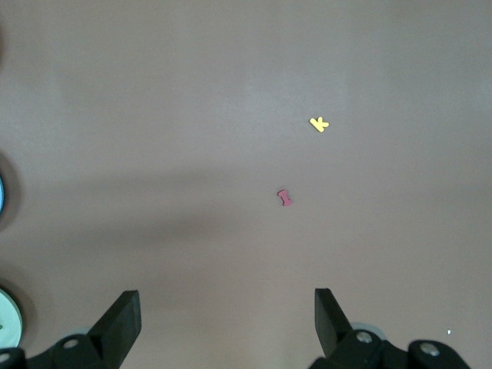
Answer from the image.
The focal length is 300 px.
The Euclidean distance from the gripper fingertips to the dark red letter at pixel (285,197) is 44.6 centimetres.
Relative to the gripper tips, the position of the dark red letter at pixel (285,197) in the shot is higher.
